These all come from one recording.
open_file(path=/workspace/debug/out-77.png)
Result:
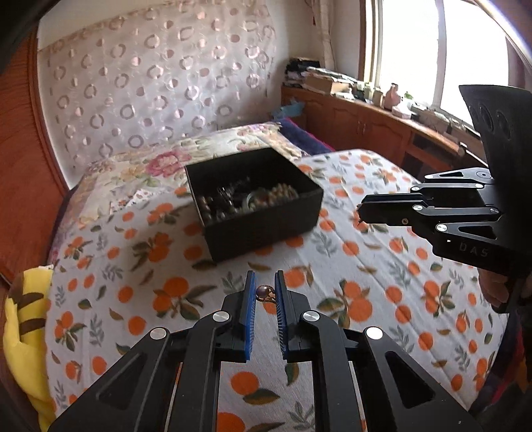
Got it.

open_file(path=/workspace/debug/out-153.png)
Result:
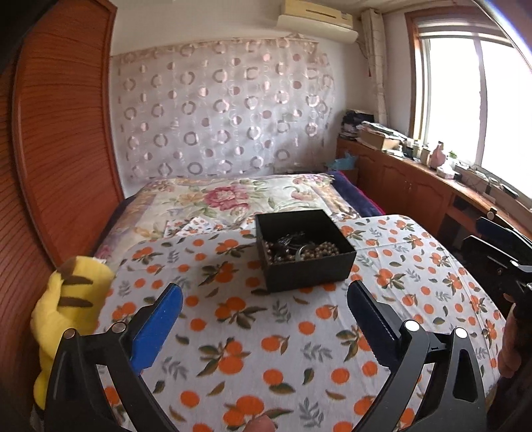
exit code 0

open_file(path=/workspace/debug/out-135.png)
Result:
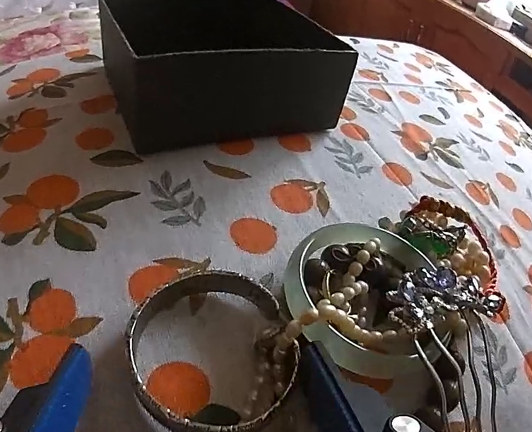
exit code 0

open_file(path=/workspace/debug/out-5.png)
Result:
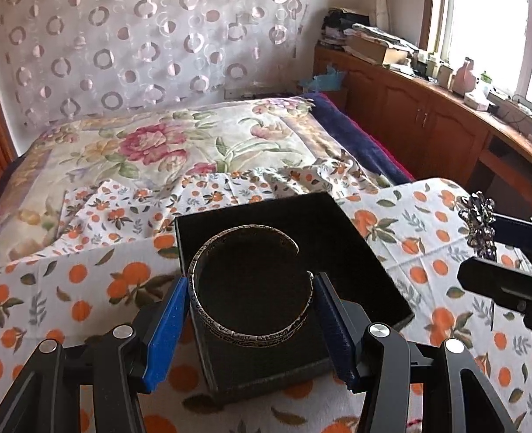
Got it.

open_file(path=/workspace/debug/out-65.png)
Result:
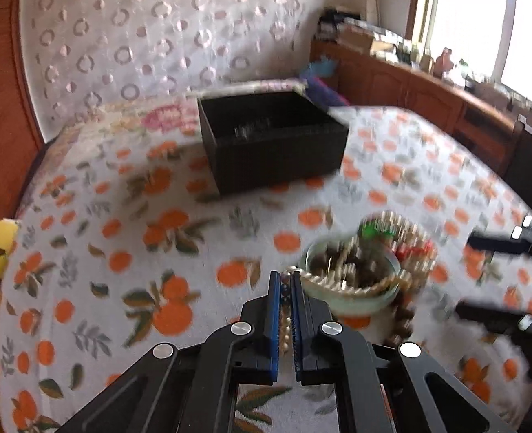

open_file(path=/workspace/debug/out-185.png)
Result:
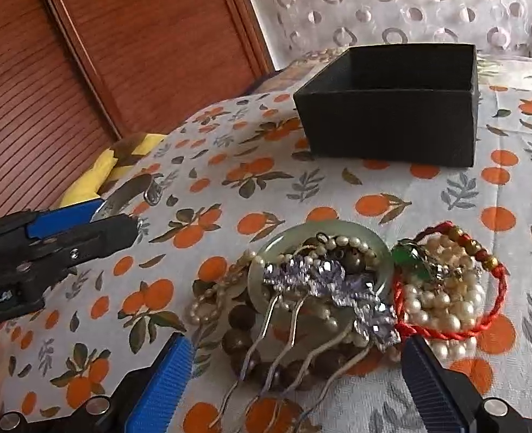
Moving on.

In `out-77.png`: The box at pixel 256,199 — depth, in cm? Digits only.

25.1

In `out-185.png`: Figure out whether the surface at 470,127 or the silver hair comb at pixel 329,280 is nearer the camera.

silver hair comb at pixel 329,280

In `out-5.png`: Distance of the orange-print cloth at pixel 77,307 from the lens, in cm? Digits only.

18.1

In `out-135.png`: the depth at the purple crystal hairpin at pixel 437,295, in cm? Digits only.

13.0

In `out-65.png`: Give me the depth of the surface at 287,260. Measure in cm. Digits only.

18.1

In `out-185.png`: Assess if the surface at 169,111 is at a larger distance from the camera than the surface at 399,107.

Yes.

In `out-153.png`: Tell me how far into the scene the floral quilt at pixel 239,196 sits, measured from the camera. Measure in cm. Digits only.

117.5

